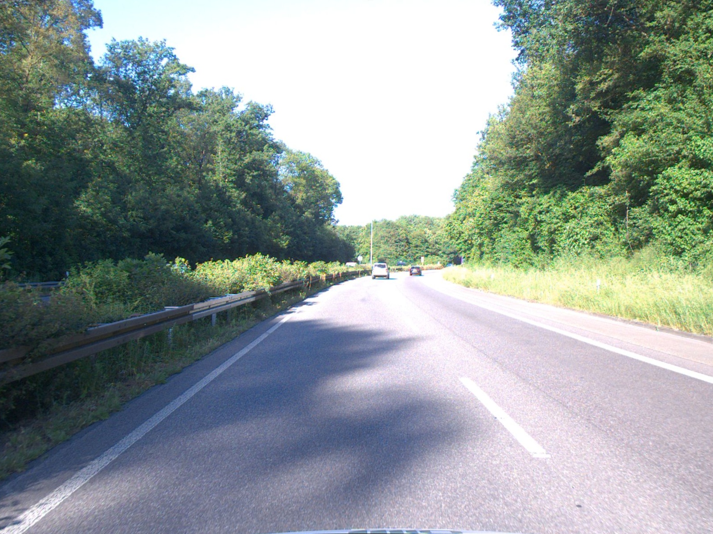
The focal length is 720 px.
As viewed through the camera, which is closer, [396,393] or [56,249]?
[396,393]

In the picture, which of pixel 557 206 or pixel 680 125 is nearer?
pixel 680 125

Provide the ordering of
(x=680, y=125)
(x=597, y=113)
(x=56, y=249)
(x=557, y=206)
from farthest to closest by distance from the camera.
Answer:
1. (x=56, y=249)
2. (x=557, y=206)
3. (x=597, y=113)
4. (x=680, y=125)

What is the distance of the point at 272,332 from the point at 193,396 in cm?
806

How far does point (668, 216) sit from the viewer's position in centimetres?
2797

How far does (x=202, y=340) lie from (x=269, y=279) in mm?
10453

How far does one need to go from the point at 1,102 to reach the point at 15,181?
33.9ft

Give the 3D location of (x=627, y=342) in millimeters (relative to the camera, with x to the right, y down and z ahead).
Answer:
(5724, 1520, 15116)

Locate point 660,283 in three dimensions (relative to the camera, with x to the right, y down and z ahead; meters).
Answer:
(9.78, 0.50, 23.05)

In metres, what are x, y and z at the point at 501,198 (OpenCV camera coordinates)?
(13.04, -5.88, 64.51)

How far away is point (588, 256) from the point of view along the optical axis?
119 ft

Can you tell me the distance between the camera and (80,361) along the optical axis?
29.0 feet

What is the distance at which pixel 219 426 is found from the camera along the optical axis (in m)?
6.88

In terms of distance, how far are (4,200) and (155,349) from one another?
116 ft

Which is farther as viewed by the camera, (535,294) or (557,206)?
(557,206)

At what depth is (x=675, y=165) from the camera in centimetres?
2678

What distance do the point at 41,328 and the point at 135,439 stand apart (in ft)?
4.88

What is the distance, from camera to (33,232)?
4208 cm

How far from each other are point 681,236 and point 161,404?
77.2ft

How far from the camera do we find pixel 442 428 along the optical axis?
685 cm

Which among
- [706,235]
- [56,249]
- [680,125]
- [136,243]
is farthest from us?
[136,243]

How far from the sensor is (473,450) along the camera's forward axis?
6110 millimetres

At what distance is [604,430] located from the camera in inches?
266
